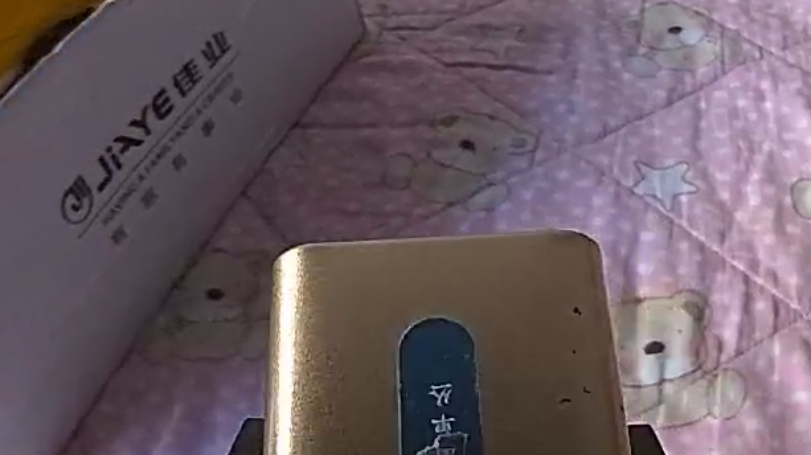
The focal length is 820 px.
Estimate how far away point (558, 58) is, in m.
0.397
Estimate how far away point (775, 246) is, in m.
0.303
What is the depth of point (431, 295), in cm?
10.5
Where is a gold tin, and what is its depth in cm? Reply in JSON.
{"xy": [443, 398], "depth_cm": 9.8}
